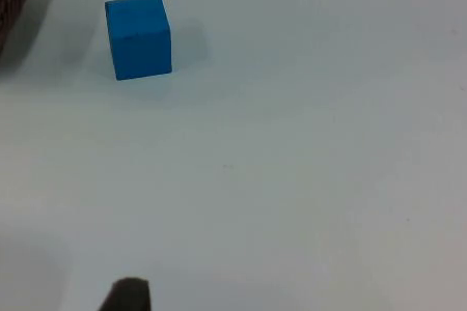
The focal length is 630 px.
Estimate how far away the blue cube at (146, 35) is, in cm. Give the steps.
Actual span ~ 4.8 cm
Edge pixels: (110, 41), (169, 32)
Apparent span = sqrt((169 - 110)**2 + (41 - 32)**2) = 60 px
Distance from the camera = focal length * actual span / apparent span = 630 * 4.8 / 60 = 50.4 cm
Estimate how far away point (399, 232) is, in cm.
44.5
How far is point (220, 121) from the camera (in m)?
0.52
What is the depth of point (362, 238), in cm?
44.3
